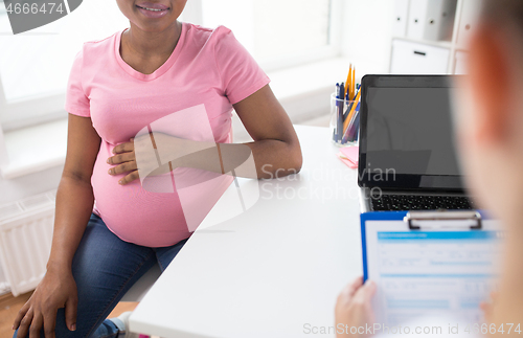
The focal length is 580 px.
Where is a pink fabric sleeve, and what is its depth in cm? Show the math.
Position in the image: (236, 67)
Edge pixels: (219, 27), (249, 95)
Span in pixels = sqrt((249 - 219)**2 + (95 - 27)**2) = 74 px
Physical span ~ 19.1 cm
Depth = focal length * physical span / span in pixels = 580 * 19.1 / 74 = 149.7 cm
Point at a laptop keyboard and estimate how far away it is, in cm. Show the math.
Position in the image: (419, 202)
Edge pixels: (370, 203), (472, 203)
Span in pixels = 472 - 370 = 102 px
Physical span ~ 21.9 cm
Depth = focal length * physical span / span in pixels = 580 * 21.9 / 102 = 124.5 cm
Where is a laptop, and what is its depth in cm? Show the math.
Position in the image: (408, 145)
Edge pixels: (400, 75), (416, 209)
Span in pixels = sqrt((416 - 400)**2 + (209 - 75)**2) = 135 px
Physical span ~ 29.4 cm
Depth = focal length * physical span / span in pixels = 580 * 29.4 / 135 = 126.3 cm
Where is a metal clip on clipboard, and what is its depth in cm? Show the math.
Position in the image: (444, 220)
Edge pixels: (403, 219), (480, 220)
Span in pixels = sqrt((480 - 403)**2 + (220 - 219)**2) = 77 px
Physical span ~ 12.3 cm
Depth = focal length * physical span / span in pixels = 580 * 12.3 / 77 = 92.6 cm
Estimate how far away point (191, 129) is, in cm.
149.4
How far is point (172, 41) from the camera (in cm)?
151.7
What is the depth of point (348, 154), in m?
1.55
